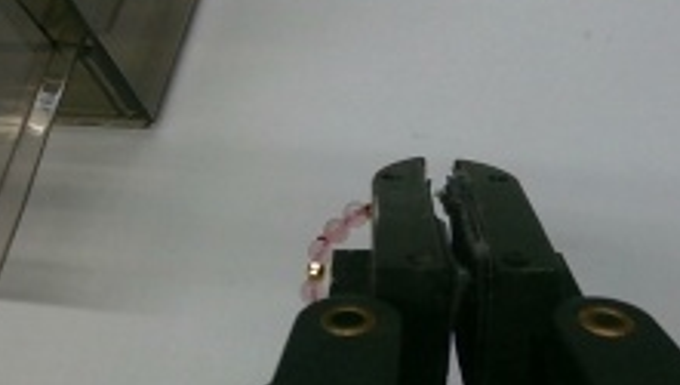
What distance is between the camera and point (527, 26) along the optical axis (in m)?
0.19

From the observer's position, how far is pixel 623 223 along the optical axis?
160 millimetres

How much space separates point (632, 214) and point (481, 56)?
62 millimetres

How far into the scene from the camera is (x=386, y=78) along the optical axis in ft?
0.63

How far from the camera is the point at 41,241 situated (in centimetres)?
18.2

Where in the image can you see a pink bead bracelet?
(336,229)

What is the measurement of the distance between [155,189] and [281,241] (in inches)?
1.57

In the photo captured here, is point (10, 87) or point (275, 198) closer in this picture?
point (10, 87)

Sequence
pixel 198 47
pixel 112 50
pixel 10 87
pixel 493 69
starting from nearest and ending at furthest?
1. pixel 10 87
2. pixel 112 50
3. pixel 493 69
4. pixel 198 47

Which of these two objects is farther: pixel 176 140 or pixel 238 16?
pixel 238 16

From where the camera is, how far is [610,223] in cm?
16.0

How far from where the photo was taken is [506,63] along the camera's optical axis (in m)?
0.19

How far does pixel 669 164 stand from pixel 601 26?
49 mm

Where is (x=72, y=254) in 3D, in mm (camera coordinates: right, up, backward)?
(-69, -16, -178)

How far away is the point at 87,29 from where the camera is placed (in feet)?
0.52

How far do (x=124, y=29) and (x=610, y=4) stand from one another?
0.14 metres

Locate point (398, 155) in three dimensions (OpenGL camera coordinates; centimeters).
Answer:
(1.6, 1.0, -17.9)

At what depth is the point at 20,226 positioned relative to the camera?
0.609 feet
